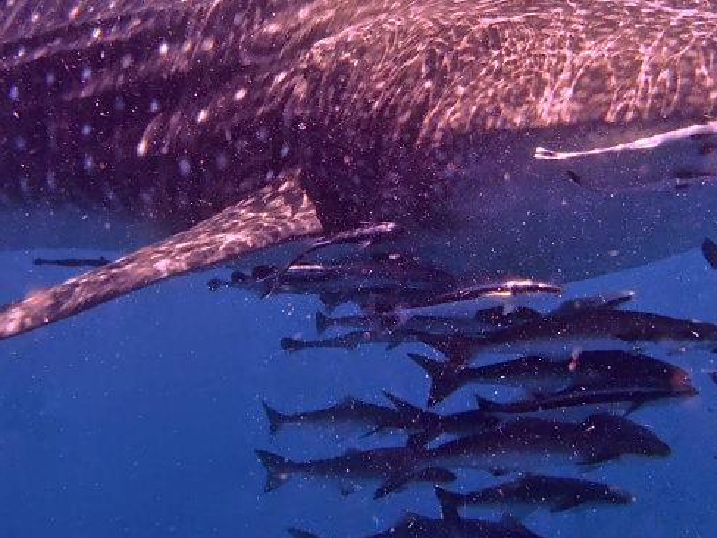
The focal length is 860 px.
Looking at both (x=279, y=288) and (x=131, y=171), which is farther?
(x=131, y=171)

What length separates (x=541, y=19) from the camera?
4.45 metres

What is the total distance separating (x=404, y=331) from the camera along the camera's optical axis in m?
4.66

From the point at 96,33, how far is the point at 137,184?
1.18 metres

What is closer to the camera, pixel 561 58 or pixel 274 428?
pixel 561 58

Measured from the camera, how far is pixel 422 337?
4.72m

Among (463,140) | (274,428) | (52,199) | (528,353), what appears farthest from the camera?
(274,428)

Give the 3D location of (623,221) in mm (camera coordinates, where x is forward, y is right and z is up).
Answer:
(3914, 1226, 219)

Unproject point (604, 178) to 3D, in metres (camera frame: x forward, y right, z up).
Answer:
(3.62, 1.05, 0.38)

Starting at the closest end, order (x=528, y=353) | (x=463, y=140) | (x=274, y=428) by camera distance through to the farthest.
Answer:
(x=463, y=140) → (x=528, y=353) → (x=274, y=428)

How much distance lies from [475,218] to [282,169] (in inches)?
49.0

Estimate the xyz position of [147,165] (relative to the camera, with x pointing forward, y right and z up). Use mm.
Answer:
(5472, -1320, 652)

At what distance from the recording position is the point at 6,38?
6337 millimetres

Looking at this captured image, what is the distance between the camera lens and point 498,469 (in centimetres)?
565

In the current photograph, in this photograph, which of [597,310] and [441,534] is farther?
[441,534]

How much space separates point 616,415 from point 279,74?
9.47 feet

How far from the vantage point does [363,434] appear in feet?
23.0

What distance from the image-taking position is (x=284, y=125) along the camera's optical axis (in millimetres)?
4879

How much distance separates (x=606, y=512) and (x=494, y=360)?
52.7 feet

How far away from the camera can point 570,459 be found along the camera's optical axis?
5487 millimetres

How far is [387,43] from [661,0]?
150 cm

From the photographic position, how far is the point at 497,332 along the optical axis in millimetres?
4743

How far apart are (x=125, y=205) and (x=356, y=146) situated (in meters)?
1.93
